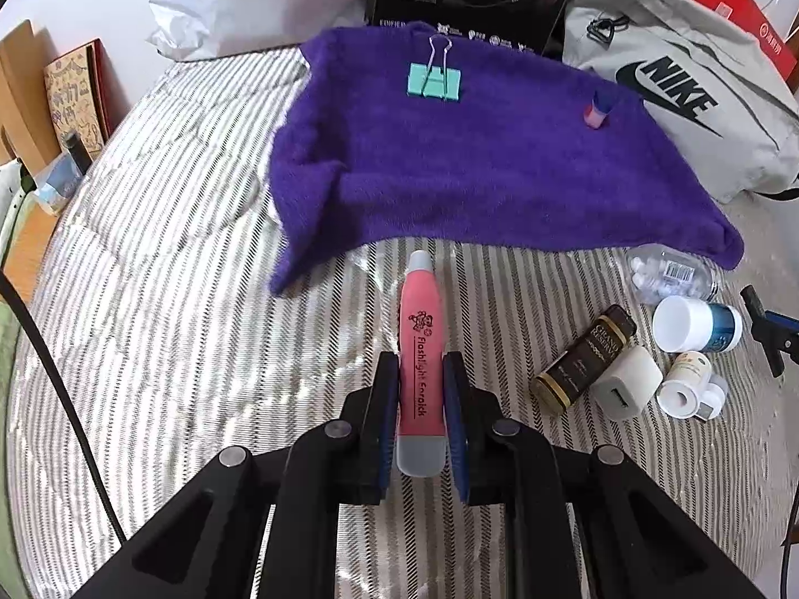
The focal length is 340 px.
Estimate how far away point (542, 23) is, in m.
0.306
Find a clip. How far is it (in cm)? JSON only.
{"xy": [435, 79], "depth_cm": 24.5}
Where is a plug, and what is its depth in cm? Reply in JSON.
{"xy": [628, 384], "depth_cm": 13.8}
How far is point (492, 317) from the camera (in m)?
0.171
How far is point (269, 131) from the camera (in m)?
0.213
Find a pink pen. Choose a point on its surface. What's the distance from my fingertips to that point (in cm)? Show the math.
Where the fingertips would meet: at (419, 364), depth ≈ 13.1 cm
Pink pen: at (419, 334), depth ≈ 12.4 cm
Forward = object depth - fingertip depth = 12.4 - 13.1 = -0.7 cm
Right of the fingertips ≈ 0.0 cm
Down from the fingertips ≈ -1.3 cm
Distance = √(forward² + right² + down²) = √((-0.7)² + 0.0² + (-1.3)²) = 1.5 cm
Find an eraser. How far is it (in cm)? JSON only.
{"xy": [597, 110], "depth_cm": 26.7}
